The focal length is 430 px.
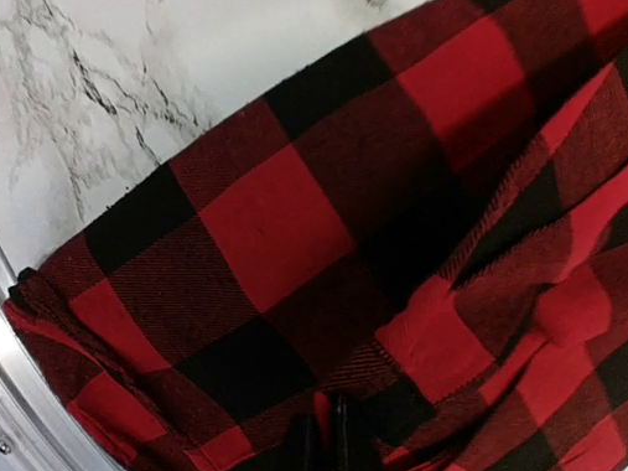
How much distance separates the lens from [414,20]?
128mm

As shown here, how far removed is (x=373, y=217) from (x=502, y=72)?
0.065 meters

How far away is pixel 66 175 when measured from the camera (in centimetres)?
14.0

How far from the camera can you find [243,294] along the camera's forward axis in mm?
136

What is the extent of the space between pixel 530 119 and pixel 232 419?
0.509ft

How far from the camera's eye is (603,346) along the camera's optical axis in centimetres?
15.7

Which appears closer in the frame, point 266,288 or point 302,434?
point 302,434

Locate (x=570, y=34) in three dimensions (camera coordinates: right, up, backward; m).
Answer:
(0.093, 0.071, -0.123)

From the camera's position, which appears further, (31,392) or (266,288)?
(31,392)

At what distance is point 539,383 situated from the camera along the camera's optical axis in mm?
156

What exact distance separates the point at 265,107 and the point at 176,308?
0.236 feet

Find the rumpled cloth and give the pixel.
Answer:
(283,217)

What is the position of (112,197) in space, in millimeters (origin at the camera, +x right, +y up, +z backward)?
(-73, 13, -142)

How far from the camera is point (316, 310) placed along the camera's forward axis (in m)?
0.142

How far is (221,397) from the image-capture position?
15.0 cm

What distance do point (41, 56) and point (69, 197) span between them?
56 millimetres

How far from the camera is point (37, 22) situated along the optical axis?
0.125 meters

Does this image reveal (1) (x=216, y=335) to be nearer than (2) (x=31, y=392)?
Yes
